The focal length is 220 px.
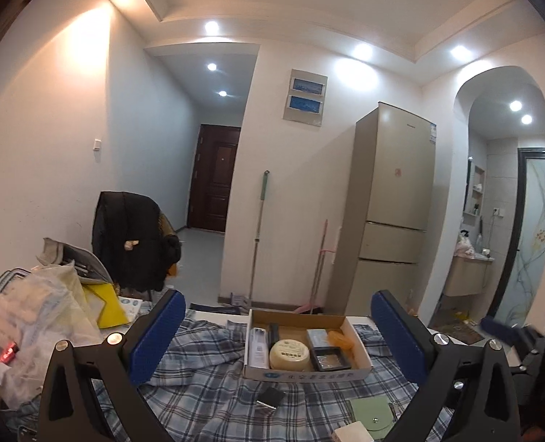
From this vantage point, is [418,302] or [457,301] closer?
[418,302]

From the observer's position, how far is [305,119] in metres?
1.698

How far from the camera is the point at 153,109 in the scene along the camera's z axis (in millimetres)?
2223

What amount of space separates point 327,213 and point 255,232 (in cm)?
60.8

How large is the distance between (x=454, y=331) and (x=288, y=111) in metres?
2.729

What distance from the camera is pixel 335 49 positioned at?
1.555 meters

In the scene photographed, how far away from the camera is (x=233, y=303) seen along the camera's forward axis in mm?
1843

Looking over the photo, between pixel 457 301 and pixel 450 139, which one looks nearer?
pixel 450 139

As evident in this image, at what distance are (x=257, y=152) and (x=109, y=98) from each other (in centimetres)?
148.5

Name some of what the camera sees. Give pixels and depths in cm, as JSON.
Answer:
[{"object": "cardboard tray", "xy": [355, 339], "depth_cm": 41.9}, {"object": "plaid-covered bench", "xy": [213, 399], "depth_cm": 25.6}]

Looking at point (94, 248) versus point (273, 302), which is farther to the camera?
point (273, 302)

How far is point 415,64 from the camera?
1349 mm

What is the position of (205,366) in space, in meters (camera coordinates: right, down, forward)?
(-0.121, 0.258, 0.325)

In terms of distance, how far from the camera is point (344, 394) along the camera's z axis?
0.293 metres

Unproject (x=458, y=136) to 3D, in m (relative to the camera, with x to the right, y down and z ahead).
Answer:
(1.576, -0.737, 1.306)

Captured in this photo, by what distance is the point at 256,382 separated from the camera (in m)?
0.311

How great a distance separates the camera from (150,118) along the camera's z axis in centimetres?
223.5

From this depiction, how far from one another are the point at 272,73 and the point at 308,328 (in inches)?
75.19
